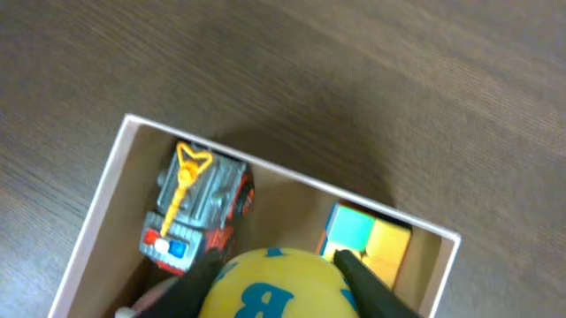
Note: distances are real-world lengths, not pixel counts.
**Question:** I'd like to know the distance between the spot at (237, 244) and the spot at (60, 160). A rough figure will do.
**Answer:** 192 mm

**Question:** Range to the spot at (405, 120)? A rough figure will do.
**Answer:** 246 mm

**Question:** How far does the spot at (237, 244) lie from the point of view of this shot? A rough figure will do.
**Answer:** 250 mm

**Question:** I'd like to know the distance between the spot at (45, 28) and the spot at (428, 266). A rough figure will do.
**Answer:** 395 mm

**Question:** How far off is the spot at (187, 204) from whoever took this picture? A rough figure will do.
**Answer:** 183 mm

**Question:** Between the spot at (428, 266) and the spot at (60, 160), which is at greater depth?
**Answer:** the spot at (60, 160)

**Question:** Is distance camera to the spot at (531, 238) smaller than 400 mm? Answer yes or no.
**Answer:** yes

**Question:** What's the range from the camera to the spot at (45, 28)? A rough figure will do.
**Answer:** 289 mm

